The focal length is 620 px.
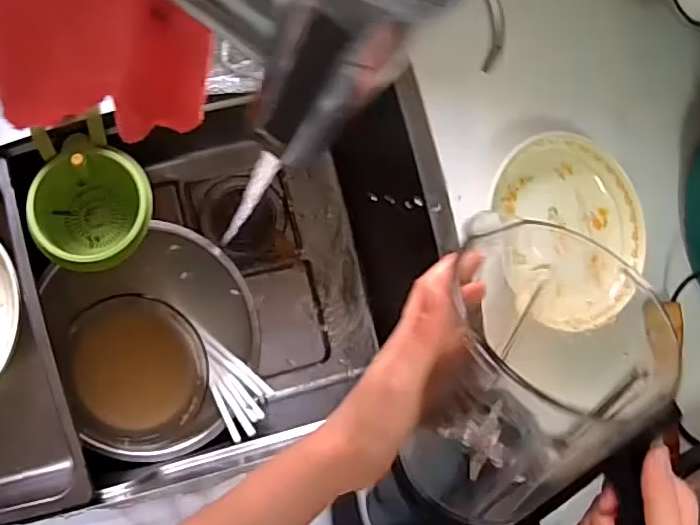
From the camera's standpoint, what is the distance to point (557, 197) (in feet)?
2.10

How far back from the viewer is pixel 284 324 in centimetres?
76.9

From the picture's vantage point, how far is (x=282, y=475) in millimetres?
330

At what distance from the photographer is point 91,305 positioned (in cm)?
63.3

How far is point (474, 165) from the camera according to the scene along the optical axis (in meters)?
0.65

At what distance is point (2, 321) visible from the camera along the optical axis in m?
0.55

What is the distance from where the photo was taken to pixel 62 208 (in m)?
0.60

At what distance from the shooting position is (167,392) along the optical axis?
0.63 m
